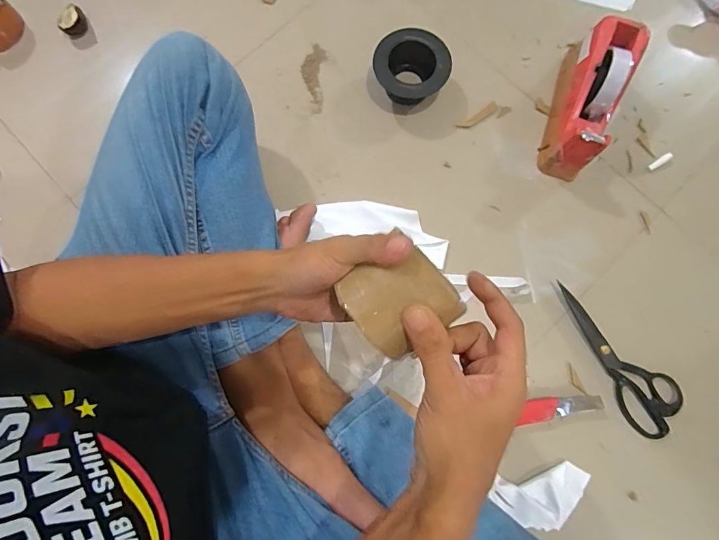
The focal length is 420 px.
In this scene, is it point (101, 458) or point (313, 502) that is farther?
point (313, 502)

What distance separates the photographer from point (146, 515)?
317mm

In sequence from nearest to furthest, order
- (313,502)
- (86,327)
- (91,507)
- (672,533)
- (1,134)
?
(91,507) < (86,327) < (313,502) < (672,533) < (1,134)

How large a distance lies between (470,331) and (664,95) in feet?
1.954

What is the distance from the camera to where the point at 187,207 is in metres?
0.441

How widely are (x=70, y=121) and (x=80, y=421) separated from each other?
20.67 inches

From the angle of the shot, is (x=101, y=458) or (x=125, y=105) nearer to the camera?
(x=101, y=458)

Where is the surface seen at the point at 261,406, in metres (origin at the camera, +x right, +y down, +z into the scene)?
(-0.104, 0.144, 0.442)

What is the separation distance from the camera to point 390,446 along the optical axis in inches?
18.13

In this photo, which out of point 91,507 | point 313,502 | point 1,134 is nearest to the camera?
point 91,507

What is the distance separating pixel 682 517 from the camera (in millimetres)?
528

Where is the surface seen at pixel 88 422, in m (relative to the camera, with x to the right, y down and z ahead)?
(-0.203, 0.114, 0.310)

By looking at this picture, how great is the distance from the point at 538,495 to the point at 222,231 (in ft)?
1.625

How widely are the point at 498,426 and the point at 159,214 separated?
0.376 m

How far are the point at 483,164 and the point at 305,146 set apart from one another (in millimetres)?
265

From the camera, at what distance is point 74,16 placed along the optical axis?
2.037ft

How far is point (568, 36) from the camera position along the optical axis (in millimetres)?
660

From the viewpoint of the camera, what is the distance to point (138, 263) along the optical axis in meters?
0.355

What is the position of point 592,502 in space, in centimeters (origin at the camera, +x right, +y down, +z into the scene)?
(29.2, 29.0, 53.5)

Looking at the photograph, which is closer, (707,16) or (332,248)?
(332,248)

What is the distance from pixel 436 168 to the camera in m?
0.616

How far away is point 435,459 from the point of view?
0.870ft

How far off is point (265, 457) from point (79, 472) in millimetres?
165
